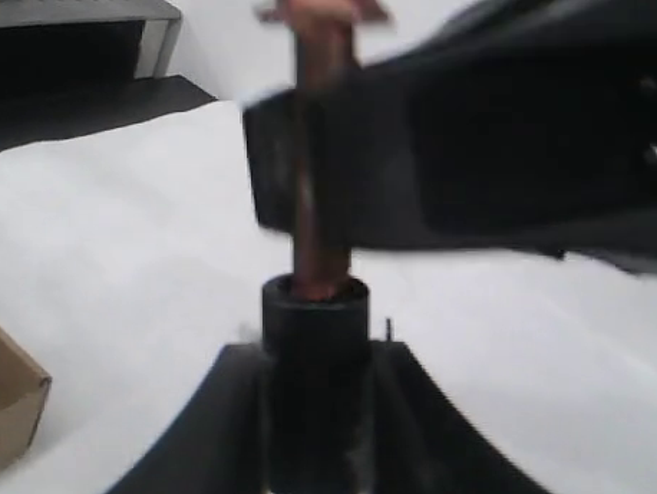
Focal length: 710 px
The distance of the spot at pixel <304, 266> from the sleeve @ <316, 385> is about 2 centimeters.
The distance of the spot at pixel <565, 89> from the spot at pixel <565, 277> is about 58 centimeters.
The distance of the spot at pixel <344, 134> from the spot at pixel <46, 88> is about 60 centimeters.
